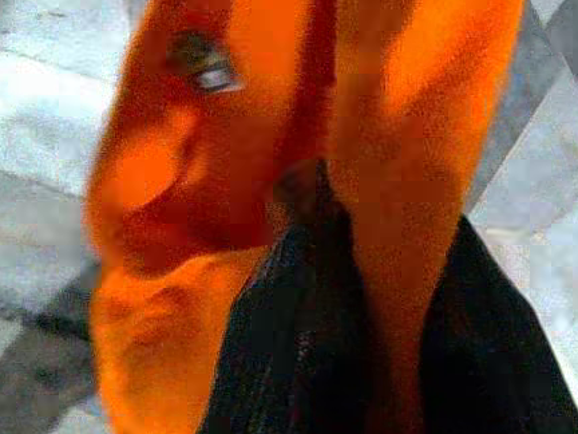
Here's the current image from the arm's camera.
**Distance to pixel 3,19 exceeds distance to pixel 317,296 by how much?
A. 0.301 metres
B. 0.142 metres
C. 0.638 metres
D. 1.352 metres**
C. 0.638 metres

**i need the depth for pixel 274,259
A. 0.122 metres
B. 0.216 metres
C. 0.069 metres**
C. 0.069 metres

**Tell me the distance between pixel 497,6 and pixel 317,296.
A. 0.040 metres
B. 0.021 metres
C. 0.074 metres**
A. 0.040 metres

